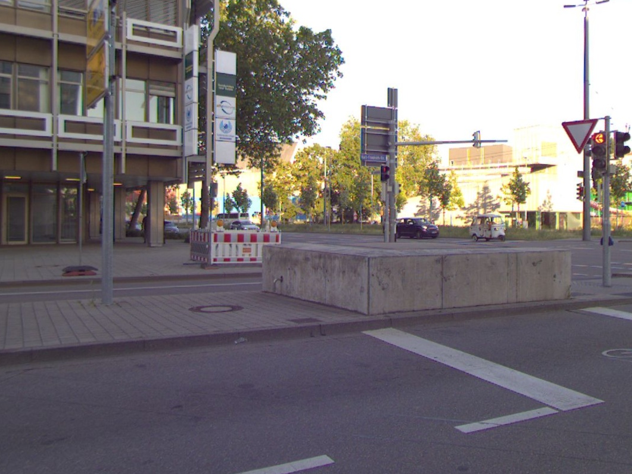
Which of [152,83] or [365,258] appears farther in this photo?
[152,83]

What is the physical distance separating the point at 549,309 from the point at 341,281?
10.2ft

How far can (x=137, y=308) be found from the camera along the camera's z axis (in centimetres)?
800

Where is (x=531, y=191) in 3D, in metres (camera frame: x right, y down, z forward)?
(28.36, -5.77, 75.76)

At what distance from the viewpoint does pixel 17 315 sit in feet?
24.6

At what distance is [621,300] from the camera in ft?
30.6

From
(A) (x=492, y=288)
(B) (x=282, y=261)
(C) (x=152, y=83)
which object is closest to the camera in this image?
(A) (x=492, y=288)

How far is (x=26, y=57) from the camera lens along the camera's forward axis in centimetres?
2296

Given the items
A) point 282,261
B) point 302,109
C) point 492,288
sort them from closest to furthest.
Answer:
point 492,288 → point 282,261 → point 302,109

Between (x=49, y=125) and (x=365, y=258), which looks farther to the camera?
(x=49, y=125)

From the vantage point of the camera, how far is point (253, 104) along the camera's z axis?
34378mm

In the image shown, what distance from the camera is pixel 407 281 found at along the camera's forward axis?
7938mm

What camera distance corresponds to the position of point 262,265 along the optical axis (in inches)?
422

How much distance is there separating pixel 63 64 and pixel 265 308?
1961 centimetres

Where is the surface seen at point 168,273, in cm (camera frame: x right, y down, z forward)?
(-383, 90, 1553)

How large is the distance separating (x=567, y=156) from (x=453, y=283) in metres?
77.4

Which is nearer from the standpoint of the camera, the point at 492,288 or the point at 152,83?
the point at 492,288

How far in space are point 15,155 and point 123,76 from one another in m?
5.47

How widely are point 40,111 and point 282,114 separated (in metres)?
20.0

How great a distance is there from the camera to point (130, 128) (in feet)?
82.1

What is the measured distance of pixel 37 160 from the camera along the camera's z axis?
23.3 meters

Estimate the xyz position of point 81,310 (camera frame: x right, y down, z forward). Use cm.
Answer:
(-308, 93, 794)

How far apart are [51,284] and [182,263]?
4.79 metres
